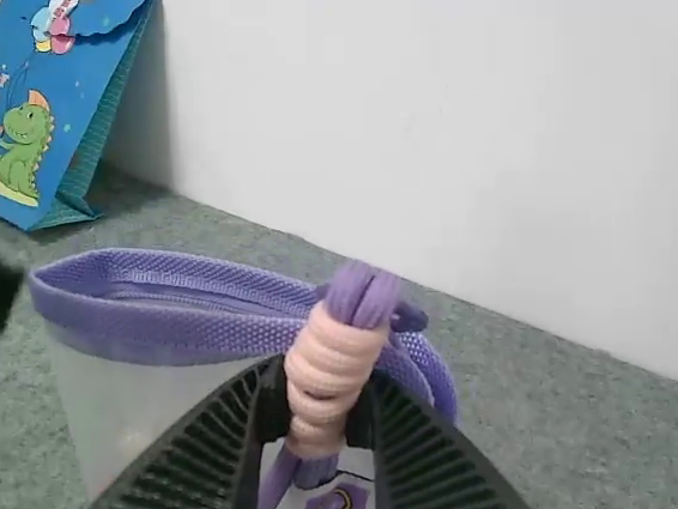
The spot at (x=73, y=219) is more remote from the camera than the spot at (x=577, y=479) by 8.4 inches.
The spot at (x=298, y=125) is more remote from the camera than the spot at (x=10, y=351) by 4.5 inches.
The spot at (x=151, y=146) is more remote from the camera than the spot at (x=280, y=419) by 20.5 inches.
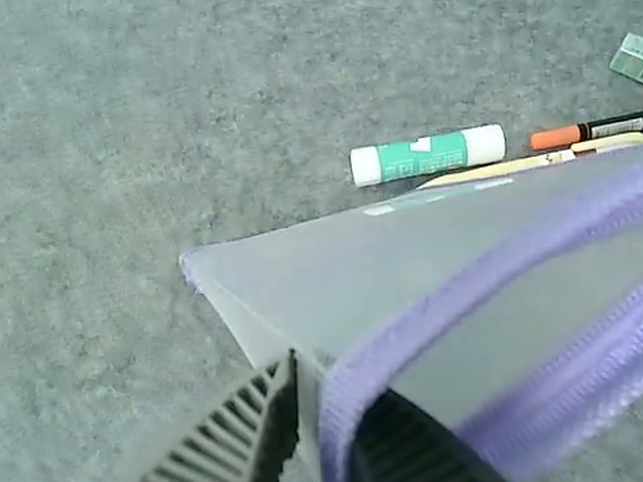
The spot at (x=9, y=266) is more remote from the camera than the spot at (x=625, y=453) by 1.9 inches.
The spot at (x=405, y=24) is more remote from the camera than the spot at (x=435, y=169) by 2.2 inches.
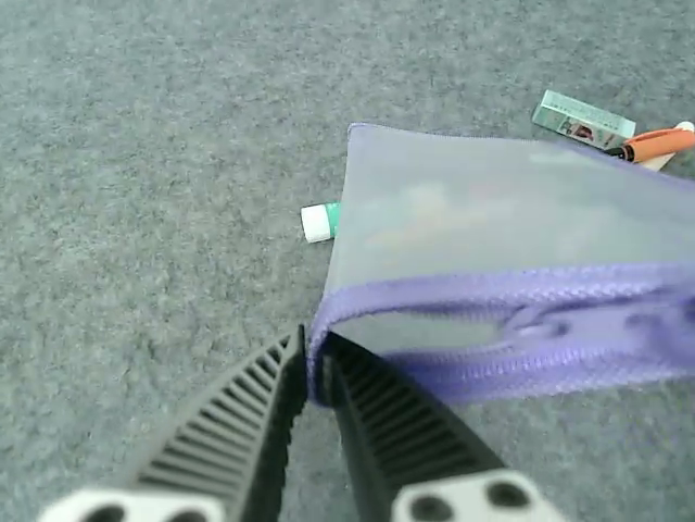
The spot at (x=152, y=36) is more remote from the camera than the spot at (x=110, y=364) by 4.2 inches.
